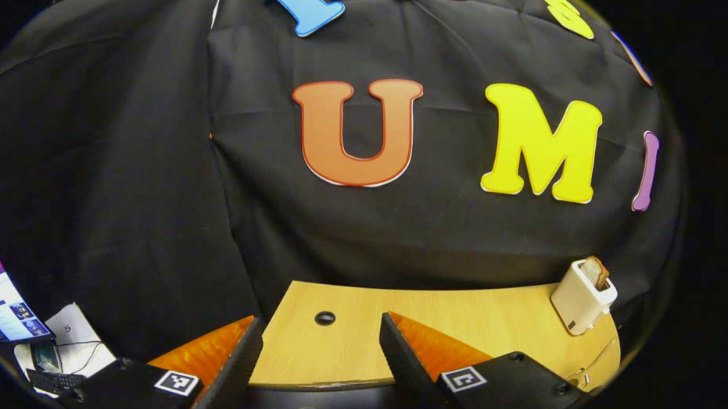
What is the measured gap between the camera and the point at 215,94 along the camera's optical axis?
2.011 feet

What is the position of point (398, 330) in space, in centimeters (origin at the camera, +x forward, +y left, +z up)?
(12.0, -2.2, -7.8)

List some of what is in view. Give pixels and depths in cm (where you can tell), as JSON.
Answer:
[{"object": "toaster", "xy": [582, 295]}, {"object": "wooden table", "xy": [490, 321], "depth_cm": 53.1}]

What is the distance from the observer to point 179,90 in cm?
51.1

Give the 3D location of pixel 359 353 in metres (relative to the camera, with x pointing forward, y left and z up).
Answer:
(0.473, -0.004, -0.383)

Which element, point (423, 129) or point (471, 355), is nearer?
point (471, 355)

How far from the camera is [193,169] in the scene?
621mm

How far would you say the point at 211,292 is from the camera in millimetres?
724

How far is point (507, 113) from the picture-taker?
45.4cm

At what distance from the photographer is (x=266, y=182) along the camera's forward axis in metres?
0.68

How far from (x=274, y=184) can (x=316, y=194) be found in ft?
0.43

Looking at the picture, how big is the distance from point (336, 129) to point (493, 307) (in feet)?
2.27

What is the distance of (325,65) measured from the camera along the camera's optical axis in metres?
0.56

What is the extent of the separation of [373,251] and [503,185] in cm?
39.5

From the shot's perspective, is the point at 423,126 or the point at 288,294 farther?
the point at 288,294

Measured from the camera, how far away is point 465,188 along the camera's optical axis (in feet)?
1.83

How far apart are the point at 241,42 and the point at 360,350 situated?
1035 mm
